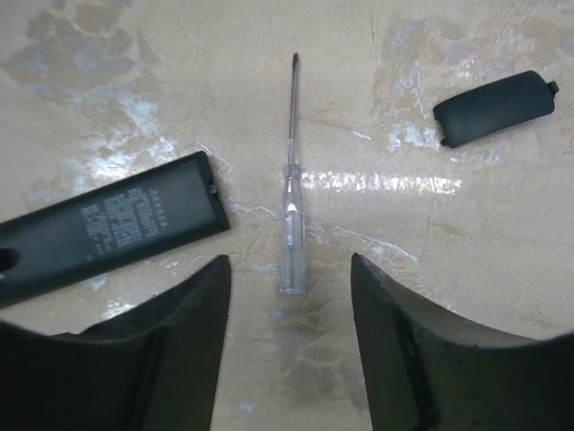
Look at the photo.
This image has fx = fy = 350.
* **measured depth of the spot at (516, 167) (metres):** 0.19
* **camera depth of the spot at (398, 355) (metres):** 0.08
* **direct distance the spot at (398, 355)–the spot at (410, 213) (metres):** 0.12
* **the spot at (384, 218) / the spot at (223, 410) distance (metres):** 0.14
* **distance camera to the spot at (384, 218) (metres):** 0.20
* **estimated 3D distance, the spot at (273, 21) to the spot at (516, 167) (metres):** 0.16
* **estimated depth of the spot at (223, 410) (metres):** 0.20
